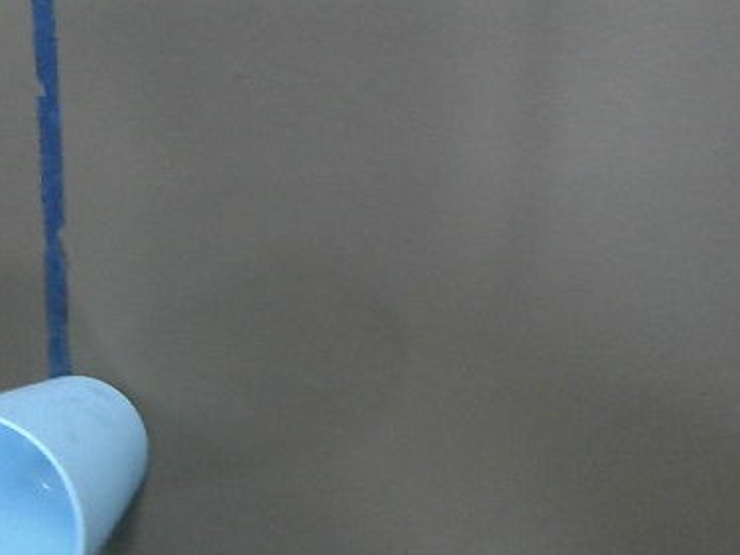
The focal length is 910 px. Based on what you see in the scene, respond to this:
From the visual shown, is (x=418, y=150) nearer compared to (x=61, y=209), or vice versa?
(x=418, y=150)

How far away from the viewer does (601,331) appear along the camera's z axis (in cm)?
34.3

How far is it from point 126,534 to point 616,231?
0.762ft

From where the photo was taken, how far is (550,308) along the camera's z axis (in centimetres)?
34.4

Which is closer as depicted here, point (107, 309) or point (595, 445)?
point (595, 445)

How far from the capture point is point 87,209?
367 mm

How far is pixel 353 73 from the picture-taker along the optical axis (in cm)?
34.2

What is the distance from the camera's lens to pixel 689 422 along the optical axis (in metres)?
0.343

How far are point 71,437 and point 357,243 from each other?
123 mm

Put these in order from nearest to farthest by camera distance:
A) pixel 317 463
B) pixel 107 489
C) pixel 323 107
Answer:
pixel 107 489 → pixel 323 107 → pixel 317 463

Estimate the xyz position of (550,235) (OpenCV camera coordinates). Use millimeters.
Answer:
(67, -16, 340)

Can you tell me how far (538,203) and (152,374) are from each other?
168 millimetres

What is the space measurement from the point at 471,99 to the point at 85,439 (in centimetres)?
18.3

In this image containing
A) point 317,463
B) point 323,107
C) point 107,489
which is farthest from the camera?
point 317,463

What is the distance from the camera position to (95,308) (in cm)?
37.3

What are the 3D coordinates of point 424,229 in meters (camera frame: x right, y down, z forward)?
(0.021, -0.019, 0.347)

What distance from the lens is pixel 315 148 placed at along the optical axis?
0.349 meters

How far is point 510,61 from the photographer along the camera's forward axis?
0.332 meters

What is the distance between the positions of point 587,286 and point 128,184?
0.183m

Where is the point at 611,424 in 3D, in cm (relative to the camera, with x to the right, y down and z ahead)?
(9.1, 5.5, 34.8)

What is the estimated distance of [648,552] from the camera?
1.157 ft

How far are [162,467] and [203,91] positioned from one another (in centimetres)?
15.3

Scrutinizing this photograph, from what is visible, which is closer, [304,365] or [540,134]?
[540,134]
